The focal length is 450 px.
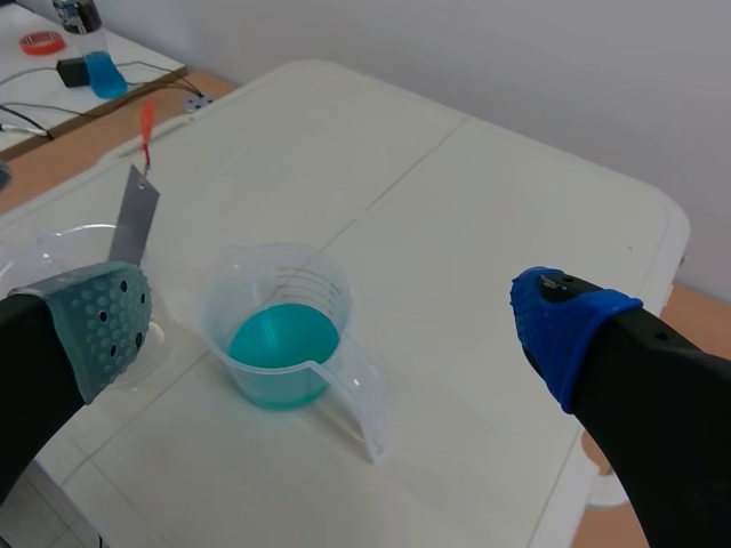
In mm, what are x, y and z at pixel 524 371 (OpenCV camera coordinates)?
(118, 78, 345)

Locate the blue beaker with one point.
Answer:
(279, 331)

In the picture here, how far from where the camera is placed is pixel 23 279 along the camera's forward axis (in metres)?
0.297

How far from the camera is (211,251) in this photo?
1.340 ft

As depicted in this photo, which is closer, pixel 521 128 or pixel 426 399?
pixel 426 399

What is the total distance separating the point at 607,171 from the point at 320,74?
390mm

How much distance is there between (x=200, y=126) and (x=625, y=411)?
21.62 inches

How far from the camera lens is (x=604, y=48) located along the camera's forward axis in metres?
0.551

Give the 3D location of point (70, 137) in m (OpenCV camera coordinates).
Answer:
(-0.583, -0.259, 0.853)

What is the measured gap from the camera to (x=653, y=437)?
0.238ft

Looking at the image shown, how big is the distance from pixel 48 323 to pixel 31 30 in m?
1.435

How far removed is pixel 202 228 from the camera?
1.399 ft

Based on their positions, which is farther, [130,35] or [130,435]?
[130,35]

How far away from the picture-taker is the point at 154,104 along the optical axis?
3.082ft

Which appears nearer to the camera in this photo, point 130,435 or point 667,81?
point 130,435

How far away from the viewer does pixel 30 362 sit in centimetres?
7.8

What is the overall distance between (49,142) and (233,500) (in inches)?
34.12

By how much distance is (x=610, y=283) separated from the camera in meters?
0.403

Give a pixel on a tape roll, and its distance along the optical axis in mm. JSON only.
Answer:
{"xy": [41, 41], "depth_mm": 1049}
